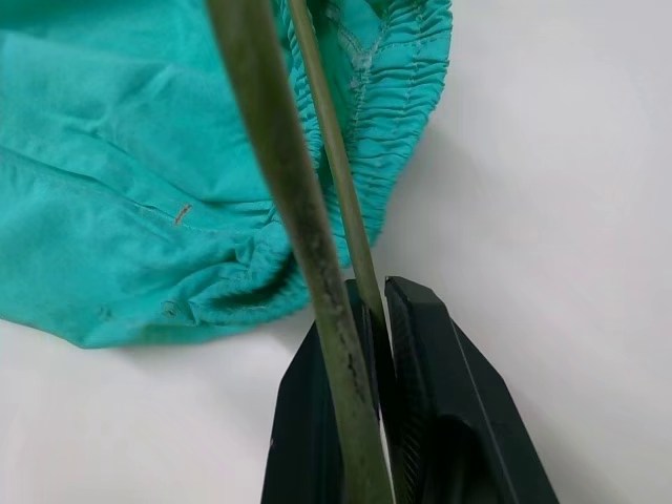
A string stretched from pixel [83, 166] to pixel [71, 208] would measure 1.8 cm.
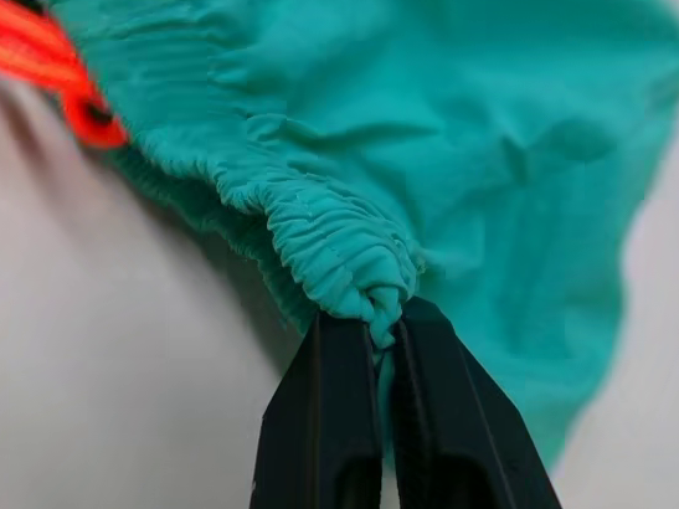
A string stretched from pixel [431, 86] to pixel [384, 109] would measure 2.0 cm.
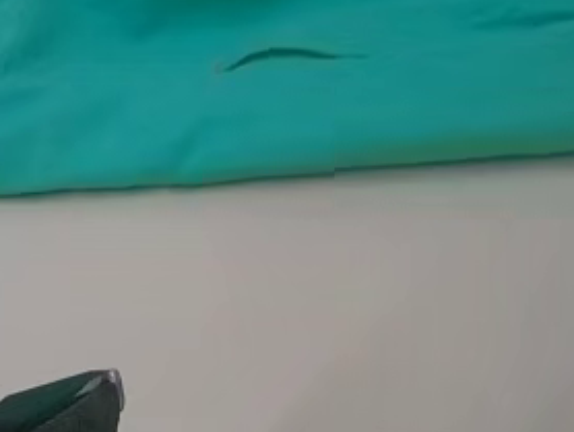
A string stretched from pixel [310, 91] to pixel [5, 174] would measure 9.1 cm.
